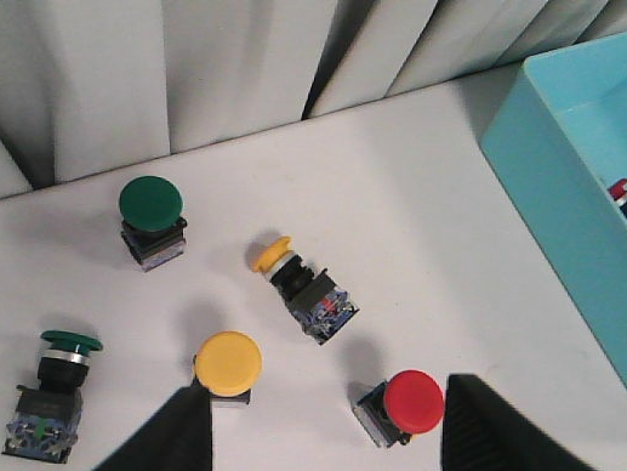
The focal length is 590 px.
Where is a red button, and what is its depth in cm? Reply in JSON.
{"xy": [412, 393], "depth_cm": 36.4}
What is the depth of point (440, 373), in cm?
45.4
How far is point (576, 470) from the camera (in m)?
0.081
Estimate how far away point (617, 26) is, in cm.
60.1
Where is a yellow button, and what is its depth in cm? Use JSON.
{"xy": [227, 364], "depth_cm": 34.4}
